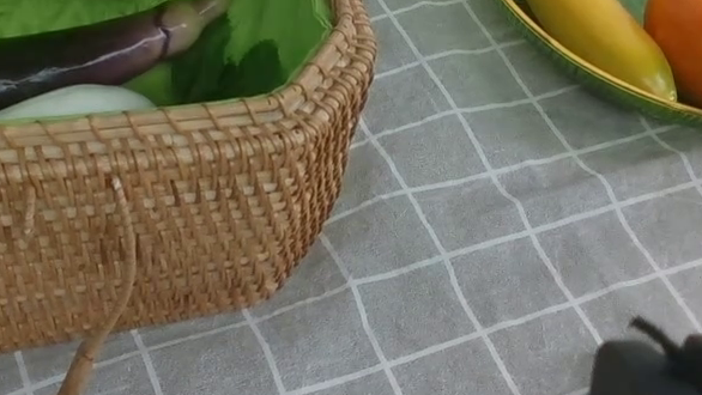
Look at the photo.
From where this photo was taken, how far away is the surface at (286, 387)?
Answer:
18.6 in
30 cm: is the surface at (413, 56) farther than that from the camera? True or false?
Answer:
true
